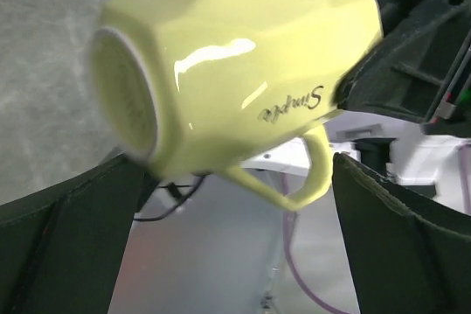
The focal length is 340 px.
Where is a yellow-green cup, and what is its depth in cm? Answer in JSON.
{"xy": [218, 65], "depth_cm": 10.4}
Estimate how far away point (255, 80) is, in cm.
11.1
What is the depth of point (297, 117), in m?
0.13
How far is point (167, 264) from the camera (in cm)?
53.1
